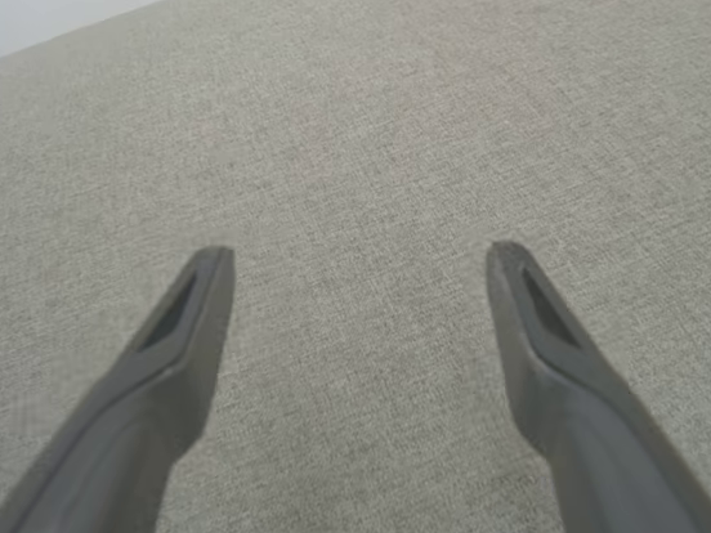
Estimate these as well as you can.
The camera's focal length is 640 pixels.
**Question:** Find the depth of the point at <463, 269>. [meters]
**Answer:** 0.194 meters

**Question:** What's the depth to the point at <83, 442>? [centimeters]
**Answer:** 7.4 centimeters

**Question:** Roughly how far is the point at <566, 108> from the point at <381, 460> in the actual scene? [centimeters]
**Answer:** 15.1 centimeters

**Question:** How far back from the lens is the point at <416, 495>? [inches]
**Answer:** 6.1 inches

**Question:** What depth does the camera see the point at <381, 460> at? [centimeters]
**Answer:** 16.2 centimeters

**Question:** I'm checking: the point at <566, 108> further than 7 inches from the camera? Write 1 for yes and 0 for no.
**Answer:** 1

